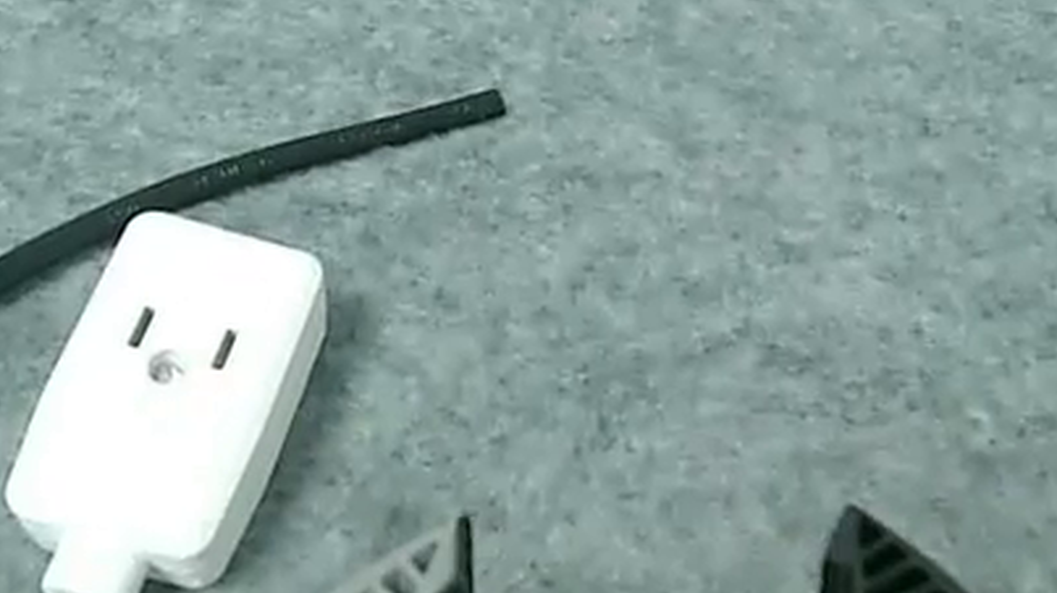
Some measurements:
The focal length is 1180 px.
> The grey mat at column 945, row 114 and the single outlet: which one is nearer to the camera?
single outlet
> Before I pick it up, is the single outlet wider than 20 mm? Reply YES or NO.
YES
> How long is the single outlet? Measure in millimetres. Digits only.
47
